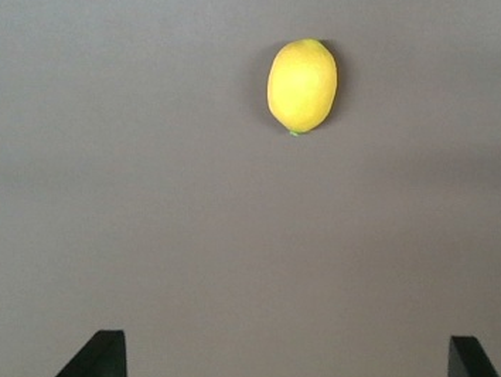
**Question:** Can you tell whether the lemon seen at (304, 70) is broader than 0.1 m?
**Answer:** no

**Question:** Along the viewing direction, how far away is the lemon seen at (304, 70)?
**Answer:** ~48.3 cm

